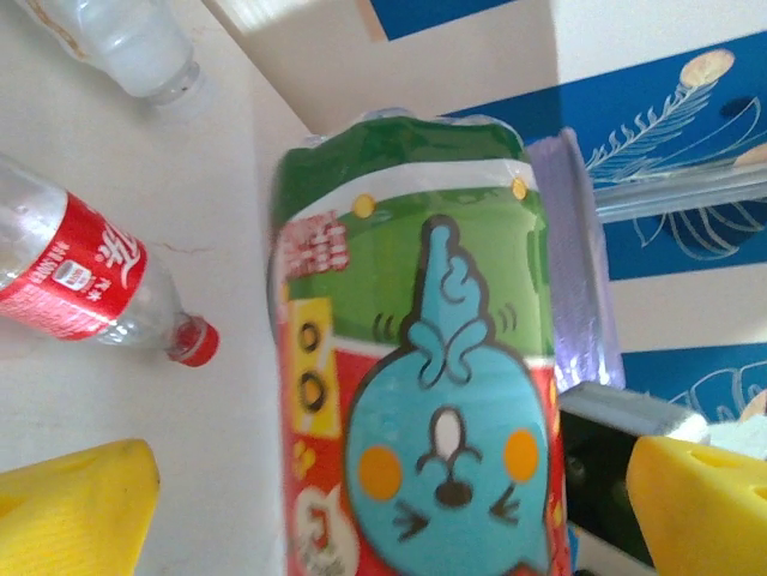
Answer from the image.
> Scanning the photo bottom row first and moving up, which gets encountered earlier, the red cap @ (195, 342) or the whitish bottle @ (132, 42)?
A) the whitish bottle B) the red cap
B
> If the image is split into two equal columns numbered 0 and 1 from the right, which holds the red cap @ (195, 342), column 1 or column 0?
A) column 1 B) column 0
A
